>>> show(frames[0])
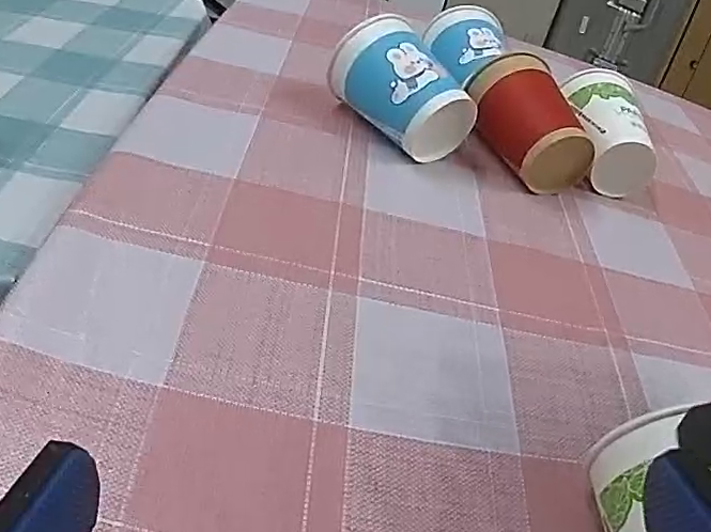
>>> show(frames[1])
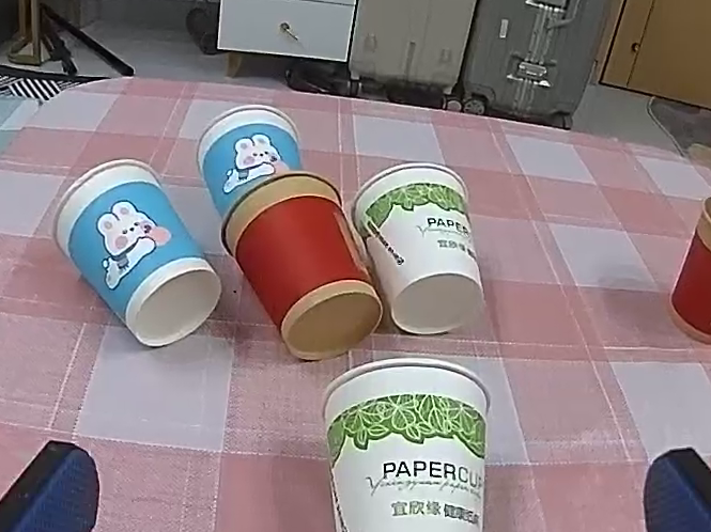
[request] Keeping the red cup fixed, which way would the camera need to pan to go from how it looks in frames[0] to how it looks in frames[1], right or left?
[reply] right
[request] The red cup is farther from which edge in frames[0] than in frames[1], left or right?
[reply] left
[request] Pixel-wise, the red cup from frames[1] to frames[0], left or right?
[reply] right
